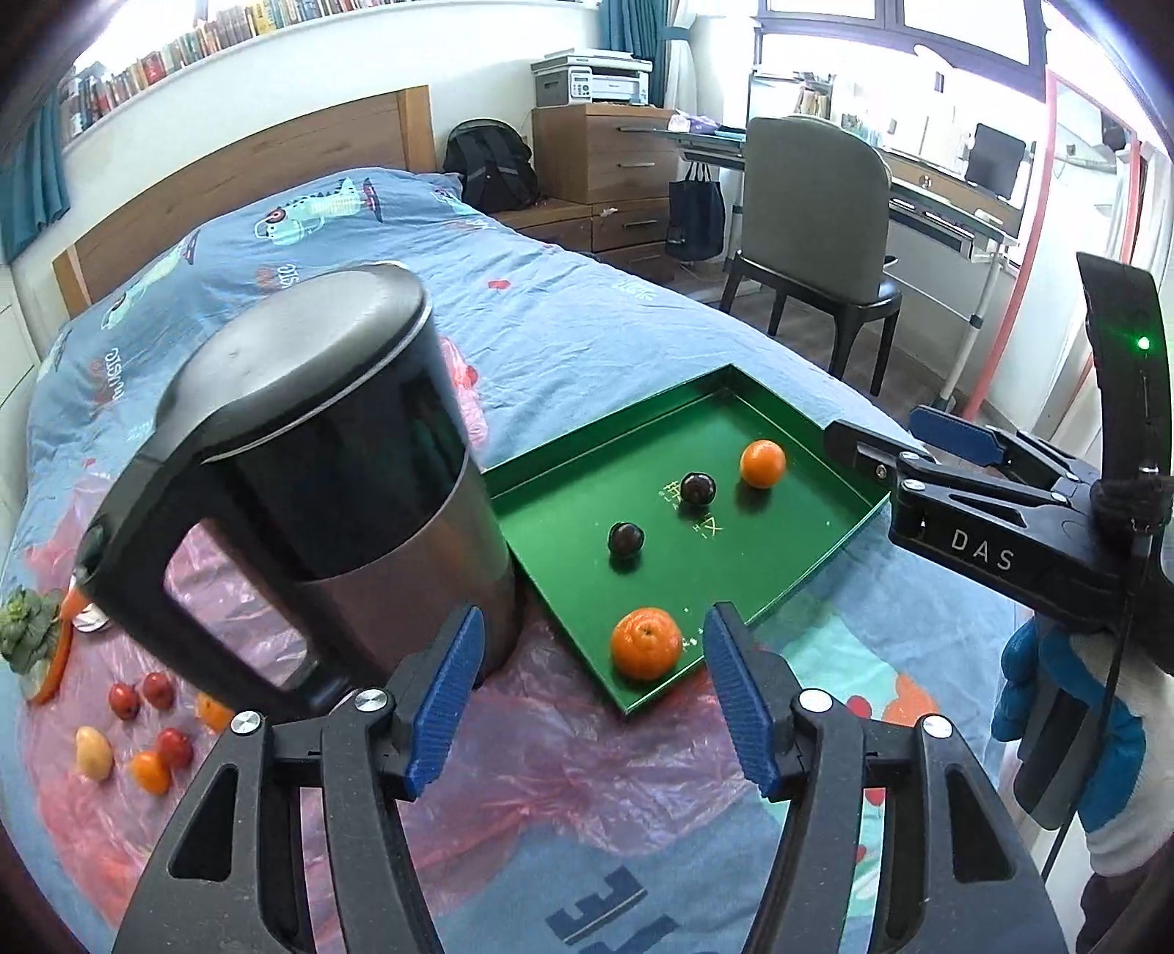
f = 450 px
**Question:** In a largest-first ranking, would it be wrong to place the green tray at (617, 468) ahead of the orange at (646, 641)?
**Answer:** no

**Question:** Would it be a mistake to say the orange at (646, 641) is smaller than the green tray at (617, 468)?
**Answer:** no

